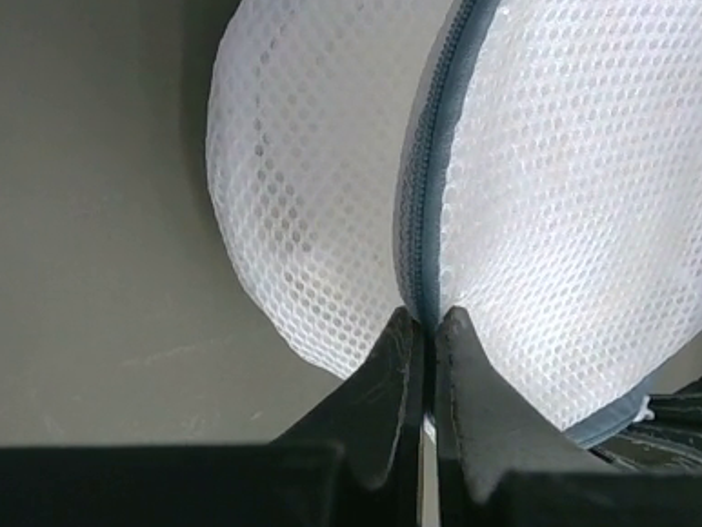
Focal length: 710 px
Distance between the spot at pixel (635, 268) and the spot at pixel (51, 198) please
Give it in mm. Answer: roughly 160mm
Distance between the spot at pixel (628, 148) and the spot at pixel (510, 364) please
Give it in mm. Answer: roughly 62mm
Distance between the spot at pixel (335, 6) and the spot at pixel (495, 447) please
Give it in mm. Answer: roughly 107mm
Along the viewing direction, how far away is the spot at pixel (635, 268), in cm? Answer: roughly 19.2cm
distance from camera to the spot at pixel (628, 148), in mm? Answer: roughly 168mm
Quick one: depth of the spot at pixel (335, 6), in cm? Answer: roughly 15.0cm
